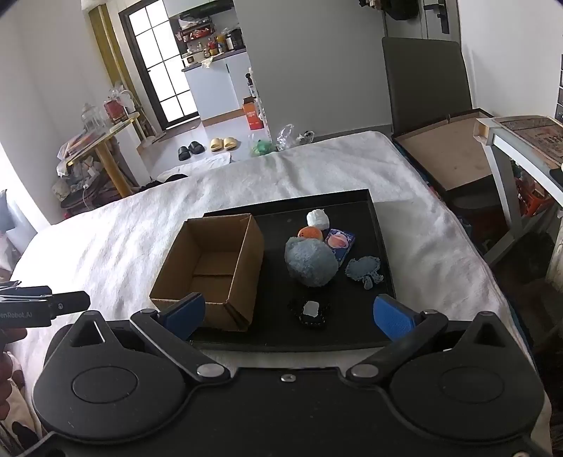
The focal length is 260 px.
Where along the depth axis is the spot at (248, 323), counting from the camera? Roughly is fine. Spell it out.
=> Thirty-nine centimetres
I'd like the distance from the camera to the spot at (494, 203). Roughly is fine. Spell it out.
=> Fifty-two centimetres
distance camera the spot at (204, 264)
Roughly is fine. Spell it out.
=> Fifty-two centimetres
